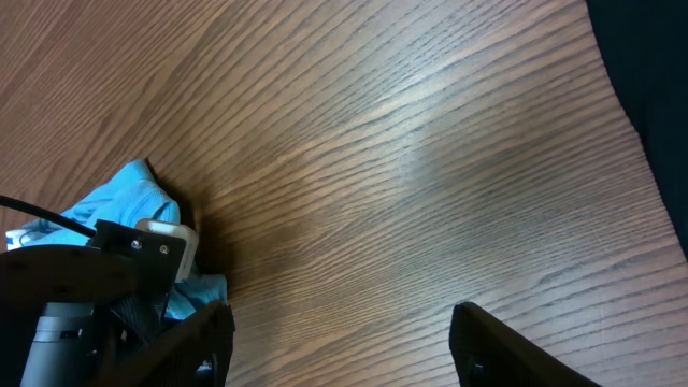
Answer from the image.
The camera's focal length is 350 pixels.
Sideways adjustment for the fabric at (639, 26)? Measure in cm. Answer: 16.4 centimeters to the right
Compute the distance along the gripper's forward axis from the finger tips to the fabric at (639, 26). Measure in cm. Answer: 14.1 centimeters
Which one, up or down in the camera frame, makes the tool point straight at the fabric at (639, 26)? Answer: up
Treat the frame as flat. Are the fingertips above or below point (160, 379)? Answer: above
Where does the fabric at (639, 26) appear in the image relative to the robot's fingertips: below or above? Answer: above
